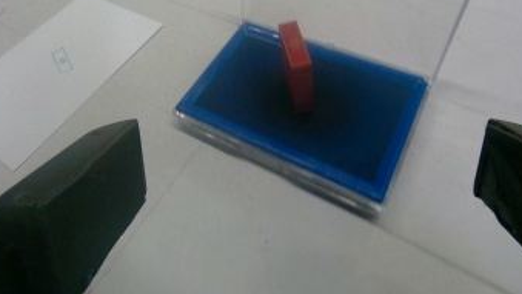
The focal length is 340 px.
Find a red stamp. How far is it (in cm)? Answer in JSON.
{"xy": [296, 65], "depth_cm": 16.8}
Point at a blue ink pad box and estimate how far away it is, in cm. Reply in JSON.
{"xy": [302, 116], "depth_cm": 19.5}
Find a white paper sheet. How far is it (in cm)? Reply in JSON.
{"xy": [51, 71], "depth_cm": 26.2}
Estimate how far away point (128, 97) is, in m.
0.238
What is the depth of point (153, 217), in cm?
18.9
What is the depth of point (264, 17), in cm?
26.7
